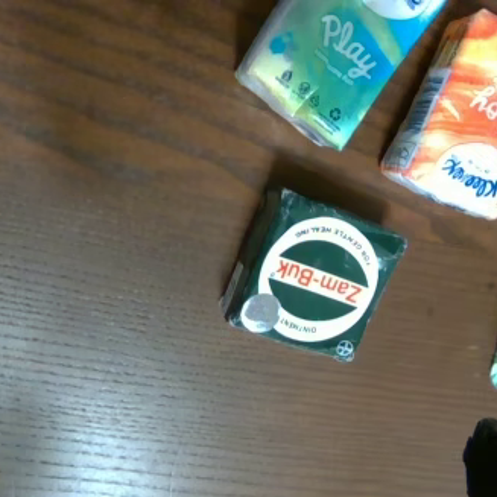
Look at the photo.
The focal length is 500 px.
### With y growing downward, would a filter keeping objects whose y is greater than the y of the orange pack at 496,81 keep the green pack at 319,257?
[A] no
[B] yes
[B] yes

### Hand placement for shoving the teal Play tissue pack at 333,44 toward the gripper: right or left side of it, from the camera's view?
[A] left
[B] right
[B] right

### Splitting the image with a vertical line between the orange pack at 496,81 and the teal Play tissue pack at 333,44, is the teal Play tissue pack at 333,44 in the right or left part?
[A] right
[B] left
[B] left

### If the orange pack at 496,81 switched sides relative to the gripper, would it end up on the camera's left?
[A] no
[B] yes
[B] yes

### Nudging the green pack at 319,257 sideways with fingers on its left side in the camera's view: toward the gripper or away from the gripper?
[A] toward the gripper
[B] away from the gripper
[B] away from the gripper

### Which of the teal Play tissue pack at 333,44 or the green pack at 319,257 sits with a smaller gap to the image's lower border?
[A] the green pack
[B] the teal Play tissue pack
[A] the green pack

